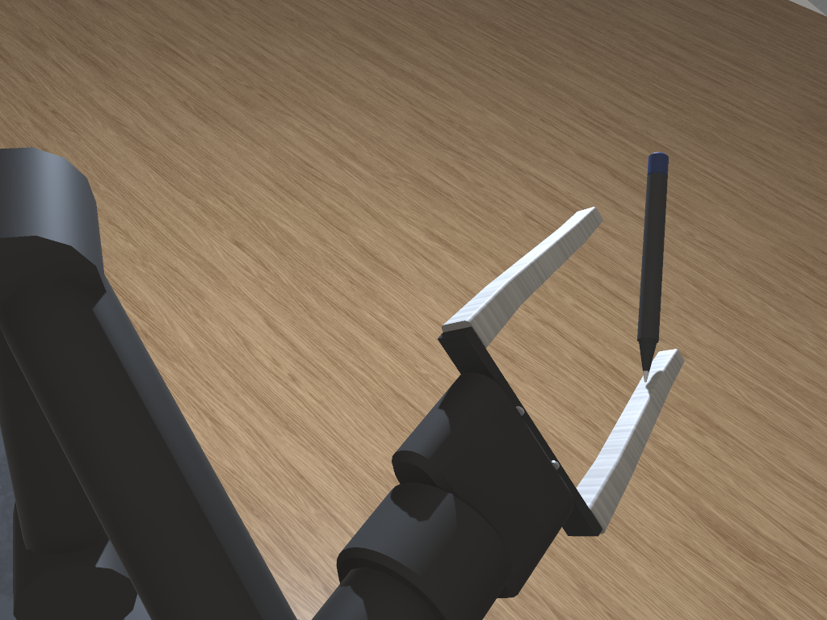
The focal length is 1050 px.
**Question:** Tell me the distance between the camera and the marker near <652, 258>.
1) 2.73 m 2) 0.59 m 3) 5.83 m 4) 1.27 m
**Answer:** 2

**Question:** If you measured straight from the marker near <652, 258> to the point at <167, 489> with a ruler, what would you get?
1) 0.32 m 2) 0.67 m
**Answer:** 1

**Question:** I need to know which is nearer the camera, the point at <216, 236> or the point at <196, 481>.
1) the point at <216, 236> 2) the point at <196, 481>
**Answer:** 2

**Question:** is the point at <167, 489> closer than 0.6 m to the camera
1) Yes 2) No
**Answer:** 1

**Question:** The point at <86, 609> and the point at <196, 481>: distance?
1) 0.11 m 2) 0.20 m
**Answer:** 2

**Question:** what is distance of the point at <86, 609> to the camera
1) 0.57 m 2) 0.27 m
**Answer:** 1

**Question:** From where the camera stands, is the point at <586, 457> or the point at <171, 234> closer?
1) the point at <586, 457> 2) the point at <171, 234>
**Answer:** 1

